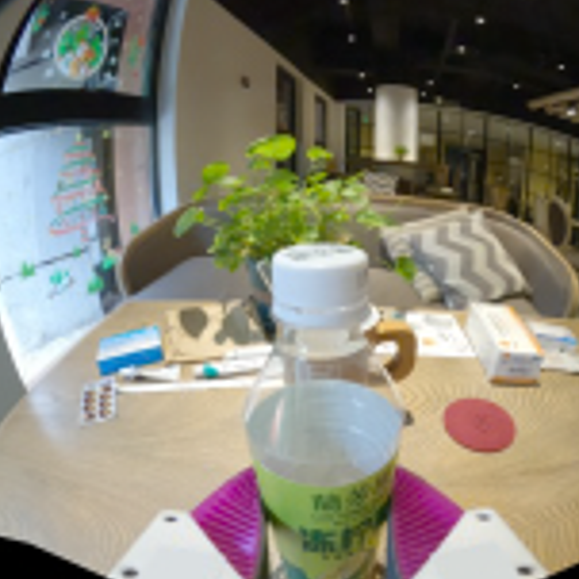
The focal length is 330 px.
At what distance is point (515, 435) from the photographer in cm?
28.0

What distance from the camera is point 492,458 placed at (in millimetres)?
257

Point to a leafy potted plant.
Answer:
[281, 197]

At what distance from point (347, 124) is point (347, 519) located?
256.85 inches

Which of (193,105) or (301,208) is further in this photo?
(193,105)

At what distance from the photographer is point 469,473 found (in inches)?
9.68

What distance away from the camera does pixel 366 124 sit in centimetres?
553.2

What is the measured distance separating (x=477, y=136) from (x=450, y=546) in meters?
6.519

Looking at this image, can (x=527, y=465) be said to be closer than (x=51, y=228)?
Yes

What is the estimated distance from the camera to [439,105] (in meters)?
4.818

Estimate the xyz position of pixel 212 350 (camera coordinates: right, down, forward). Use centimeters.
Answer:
(-11.1, 8.5, 46.8)

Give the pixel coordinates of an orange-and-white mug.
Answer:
[393,347]

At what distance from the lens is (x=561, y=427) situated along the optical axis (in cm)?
27.3

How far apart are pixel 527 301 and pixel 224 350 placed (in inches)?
48.62

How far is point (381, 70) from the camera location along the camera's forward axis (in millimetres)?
4169

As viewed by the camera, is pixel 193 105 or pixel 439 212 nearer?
pixel 439 212

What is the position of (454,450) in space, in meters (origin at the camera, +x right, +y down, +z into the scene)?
(0.163, 0.158, 0.277)

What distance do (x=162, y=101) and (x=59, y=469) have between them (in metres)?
1.866

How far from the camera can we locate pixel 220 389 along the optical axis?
0.393 m
